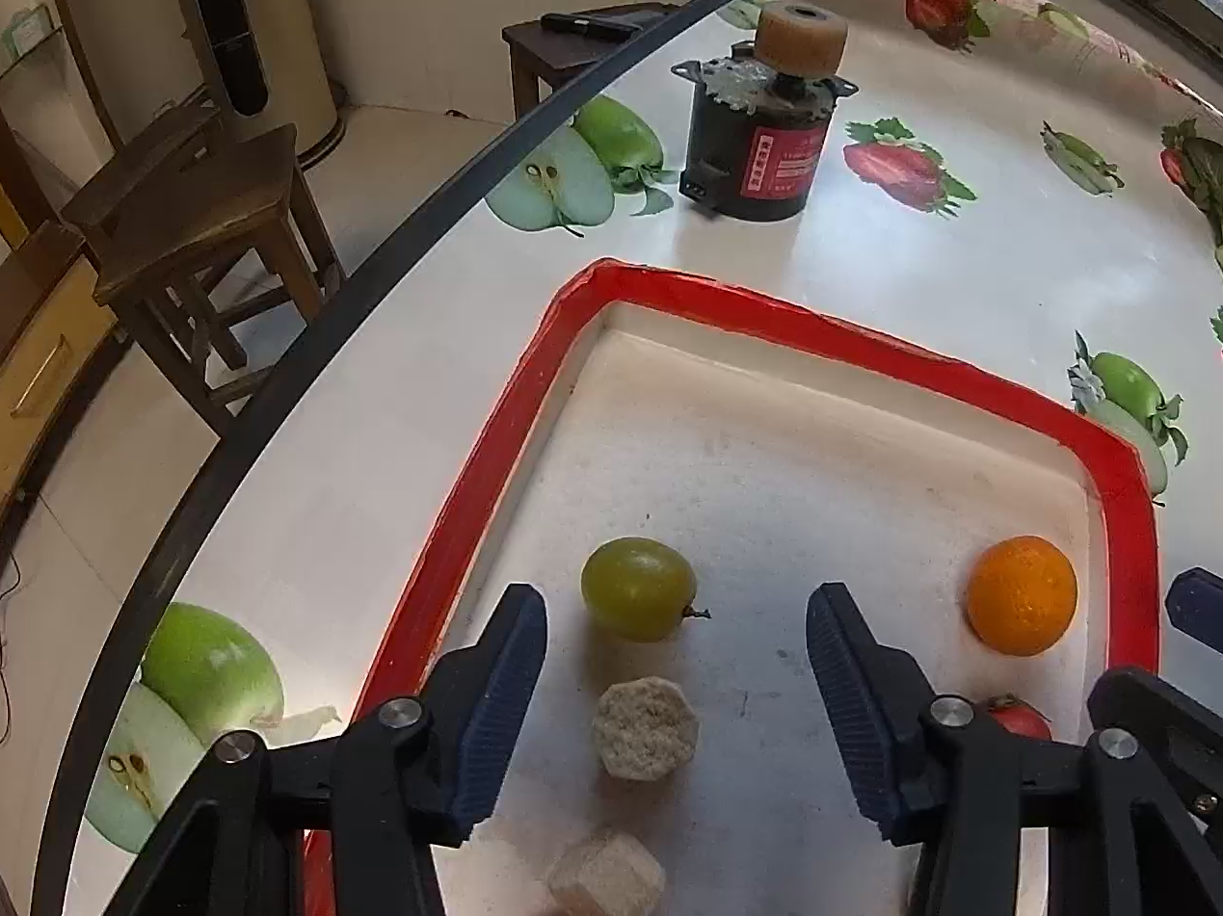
Question: Quick one: the green grape narrower than 4.8 centimeters? Reply YES or NO.
Answer: YES.

Question: As the camera sees it, how much left or right, up or down, and forward or back does the green grape @ 638,588 need to travel to get to the orange @ 1021,593? Report lengths in cm.
Answer: right 10.3, down 0.7 and forward 0.3

Question: Which is it in the photo: is the orange @ 1021,593 to the left or to the right of the red-rimmed tray @ 532,410?
Answer: right

Question: To get to the orange @ 1021,593, does the red-rimmed tray @ 532,410 need to travel up or down in the frame?
Answer: down

